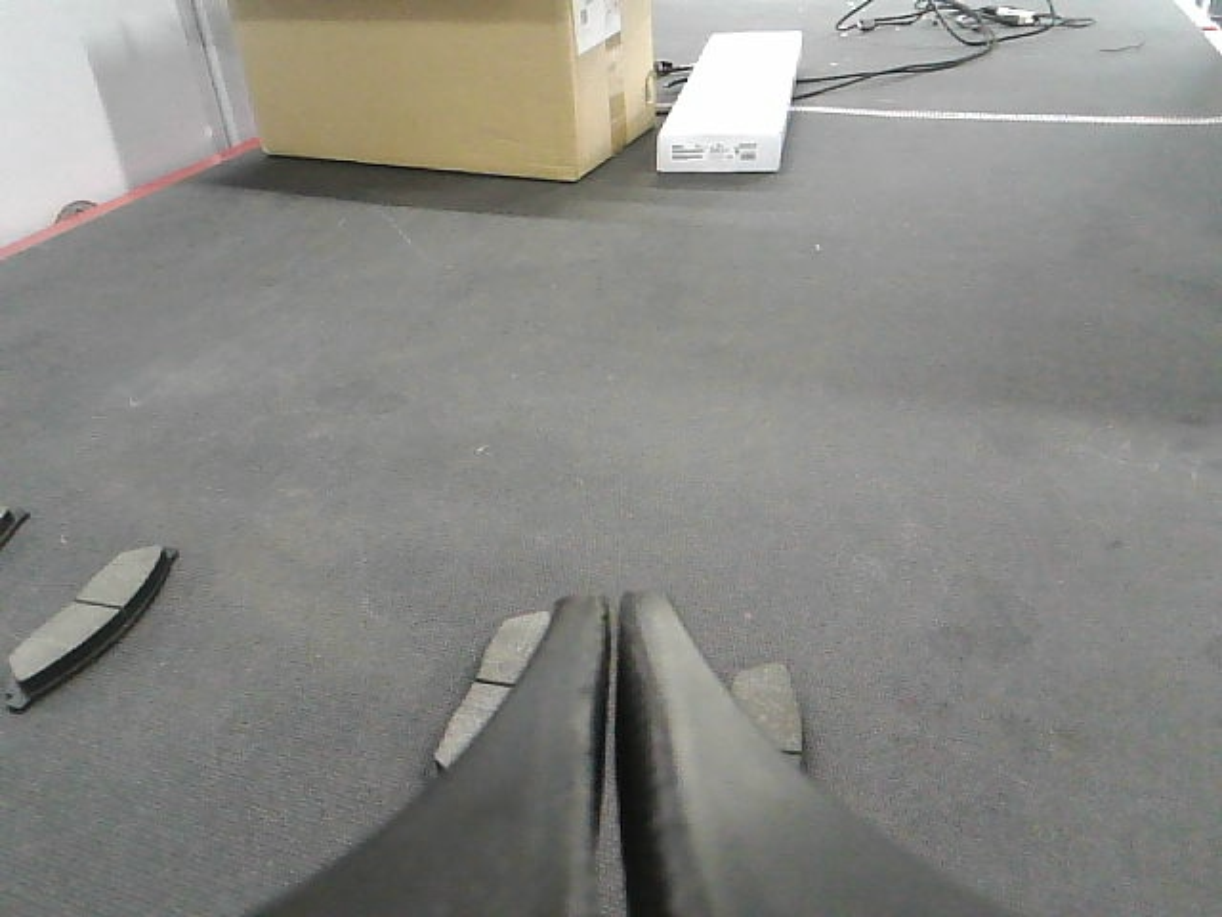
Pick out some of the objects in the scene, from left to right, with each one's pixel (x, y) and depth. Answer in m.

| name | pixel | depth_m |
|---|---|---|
| curved gray brake pad | [105, 608] | 0.491 |
| curved gray brake pad | [516, 640] | 0.452 |
| brown cardboard box | [535, 88] | 1.038 |
| white rectangular box | [732, 111] | 1.114 |
| curved gray brake pad | [764, 692] | 0.413 |

